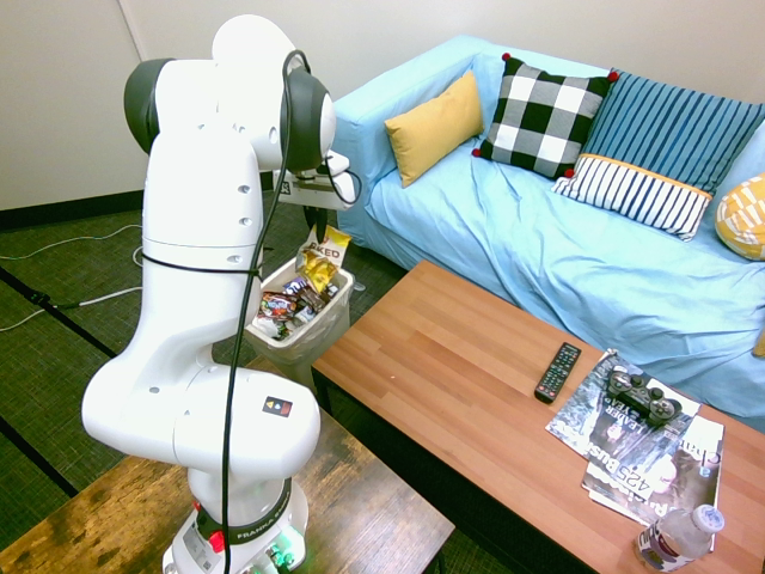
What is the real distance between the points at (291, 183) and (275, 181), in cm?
4.2
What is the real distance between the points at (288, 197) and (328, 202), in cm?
10.9
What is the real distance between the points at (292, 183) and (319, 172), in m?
0.103
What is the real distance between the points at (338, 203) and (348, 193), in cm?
3.1
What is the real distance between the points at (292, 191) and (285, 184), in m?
0.024
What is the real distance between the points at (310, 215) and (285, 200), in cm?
6.9
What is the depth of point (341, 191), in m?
0.988
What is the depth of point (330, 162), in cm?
97.9
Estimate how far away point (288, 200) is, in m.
1.076
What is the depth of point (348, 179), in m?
1.003
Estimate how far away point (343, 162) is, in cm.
99.4
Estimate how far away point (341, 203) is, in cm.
100.6
